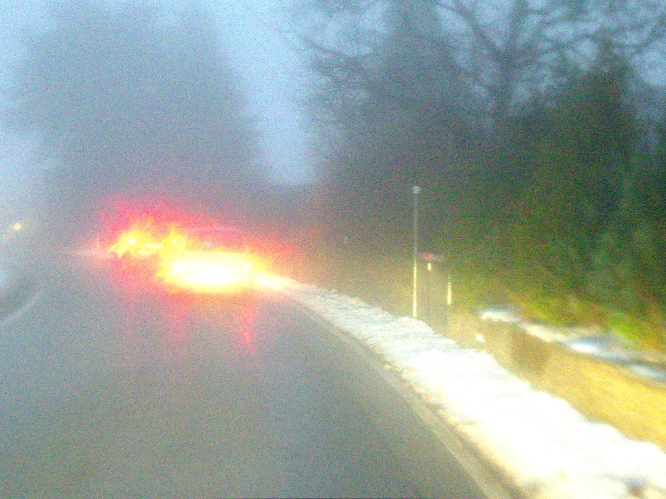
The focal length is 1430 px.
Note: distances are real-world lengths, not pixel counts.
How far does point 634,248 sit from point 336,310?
15.2 m

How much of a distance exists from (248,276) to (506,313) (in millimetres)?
11957

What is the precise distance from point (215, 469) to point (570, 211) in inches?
176

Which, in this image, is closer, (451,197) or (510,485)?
(510,485)

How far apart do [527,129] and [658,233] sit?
22.9 feet

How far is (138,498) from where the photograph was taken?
8068 millimetres

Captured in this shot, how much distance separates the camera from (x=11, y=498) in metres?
8.01

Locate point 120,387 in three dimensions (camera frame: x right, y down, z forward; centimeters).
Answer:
(-200, 129, 1343)

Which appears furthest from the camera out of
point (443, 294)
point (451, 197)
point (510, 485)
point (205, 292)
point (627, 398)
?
point (205, 292)

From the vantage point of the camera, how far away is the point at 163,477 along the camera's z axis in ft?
28.7

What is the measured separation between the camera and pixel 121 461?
9.08 metres

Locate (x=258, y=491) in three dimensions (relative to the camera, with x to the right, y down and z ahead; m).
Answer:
(-0.43, 1.40, 8.31)

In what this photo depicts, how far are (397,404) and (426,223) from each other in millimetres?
8373

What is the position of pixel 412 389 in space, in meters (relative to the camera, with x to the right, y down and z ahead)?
(0.76, 1.33, 13.59)

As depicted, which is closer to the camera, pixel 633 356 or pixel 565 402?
pixel 633 356

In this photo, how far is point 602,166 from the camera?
1260 centimetres

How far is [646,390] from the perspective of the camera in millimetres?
9264

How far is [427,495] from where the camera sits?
27.3 ft

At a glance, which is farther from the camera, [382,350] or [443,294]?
[443,294]

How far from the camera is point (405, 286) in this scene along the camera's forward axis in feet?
69.4

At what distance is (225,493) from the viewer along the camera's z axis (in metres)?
8.08

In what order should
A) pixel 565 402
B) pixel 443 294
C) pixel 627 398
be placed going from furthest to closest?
pixel 443 294, pixel 565 402, pixel 627 398

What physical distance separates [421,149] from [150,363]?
426 cm
